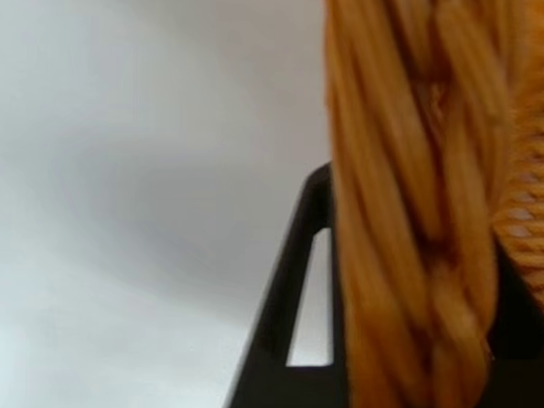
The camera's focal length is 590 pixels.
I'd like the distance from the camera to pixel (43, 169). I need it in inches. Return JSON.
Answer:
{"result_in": 6.6}
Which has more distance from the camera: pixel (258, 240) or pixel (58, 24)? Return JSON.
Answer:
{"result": "pixel (258, 240)"}
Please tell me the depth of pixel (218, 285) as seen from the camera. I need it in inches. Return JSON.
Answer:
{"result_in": 7.5}
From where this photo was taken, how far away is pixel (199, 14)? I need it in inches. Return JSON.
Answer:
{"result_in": 5.8}
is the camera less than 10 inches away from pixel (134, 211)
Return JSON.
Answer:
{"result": true}
